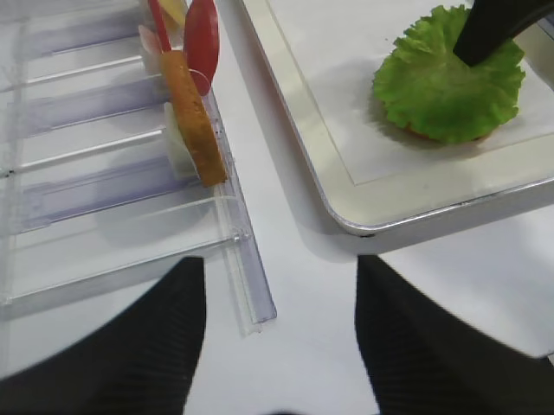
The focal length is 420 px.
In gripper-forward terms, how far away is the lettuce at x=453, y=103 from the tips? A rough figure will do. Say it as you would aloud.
Twenty centimetres.
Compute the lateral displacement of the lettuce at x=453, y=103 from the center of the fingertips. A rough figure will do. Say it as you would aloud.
Right by twelve centimetres.
